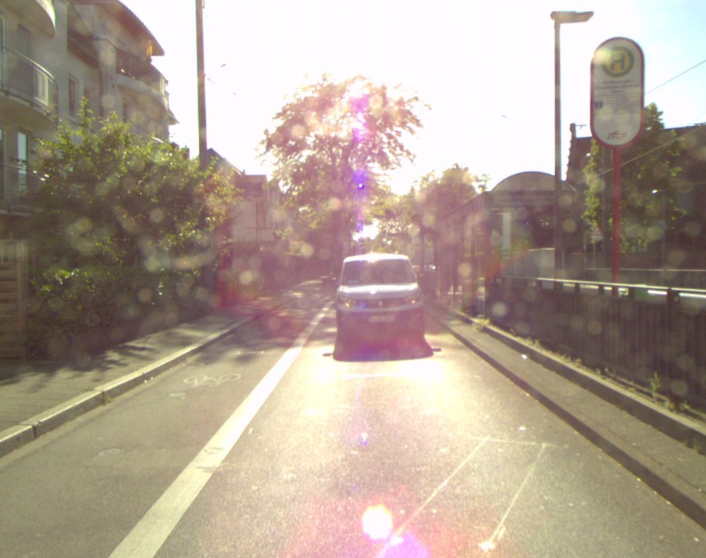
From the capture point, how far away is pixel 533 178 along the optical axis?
38.3 feet

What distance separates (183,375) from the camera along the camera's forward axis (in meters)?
9.69

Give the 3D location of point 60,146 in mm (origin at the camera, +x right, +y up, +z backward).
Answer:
(-8770, 3959, -17594)

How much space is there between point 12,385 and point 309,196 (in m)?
48.4

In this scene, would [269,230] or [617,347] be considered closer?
[617,347]

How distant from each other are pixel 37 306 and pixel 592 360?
7966 mm

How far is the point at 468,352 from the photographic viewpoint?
10.3 meters

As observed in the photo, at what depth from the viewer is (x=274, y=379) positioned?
8937mm

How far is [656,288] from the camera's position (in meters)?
27.4

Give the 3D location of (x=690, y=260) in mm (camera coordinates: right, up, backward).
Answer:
(22164, 1214, -37861)

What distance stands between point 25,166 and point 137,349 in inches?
290

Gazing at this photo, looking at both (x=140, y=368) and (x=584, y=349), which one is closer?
(x=584, y=349)

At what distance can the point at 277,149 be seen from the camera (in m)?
47.2

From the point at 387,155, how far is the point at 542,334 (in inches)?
1670

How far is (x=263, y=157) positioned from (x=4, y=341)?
41.2 meters

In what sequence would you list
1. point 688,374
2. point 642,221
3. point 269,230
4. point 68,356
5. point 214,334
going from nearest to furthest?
point 688,374
point 68,356
point 214,334
point 642,221
point 269,230

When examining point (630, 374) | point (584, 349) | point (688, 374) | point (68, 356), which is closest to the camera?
point (688, 374)

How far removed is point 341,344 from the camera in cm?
1181

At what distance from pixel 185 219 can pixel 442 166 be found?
5695 cm

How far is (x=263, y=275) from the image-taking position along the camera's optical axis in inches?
1106

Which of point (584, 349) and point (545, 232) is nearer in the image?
point (584, 349)

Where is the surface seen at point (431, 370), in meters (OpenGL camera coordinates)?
(1.24, -1.43, -9.10)

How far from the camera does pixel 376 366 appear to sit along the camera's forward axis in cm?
954
